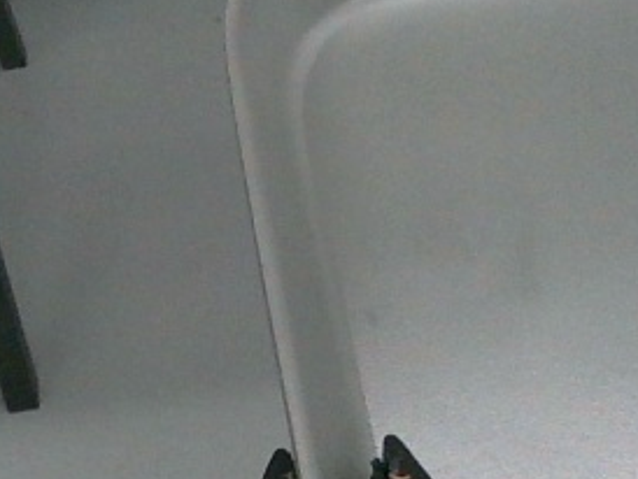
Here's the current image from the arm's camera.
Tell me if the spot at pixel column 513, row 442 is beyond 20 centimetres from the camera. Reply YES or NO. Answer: NO
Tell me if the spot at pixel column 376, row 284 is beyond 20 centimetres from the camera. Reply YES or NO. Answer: NO
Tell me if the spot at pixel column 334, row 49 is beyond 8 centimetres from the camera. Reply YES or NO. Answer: YES
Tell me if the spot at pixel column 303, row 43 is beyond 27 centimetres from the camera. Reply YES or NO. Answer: NO
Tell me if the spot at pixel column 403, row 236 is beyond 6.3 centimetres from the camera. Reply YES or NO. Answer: YES
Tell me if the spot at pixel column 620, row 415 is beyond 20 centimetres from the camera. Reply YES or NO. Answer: NO
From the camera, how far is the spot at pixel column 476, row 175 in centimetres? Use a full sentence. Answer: The spot at pixel column 476, row 175 appears at a camera distance of 13.1 centimetres.
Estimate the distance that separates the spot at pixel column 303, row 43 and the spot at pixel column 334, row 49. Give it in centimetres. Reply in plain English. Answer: Straight-line distance, the spot at pixel column 303, row 43 to the spot at pixel column 334, row 49: 0.5 centimetres.
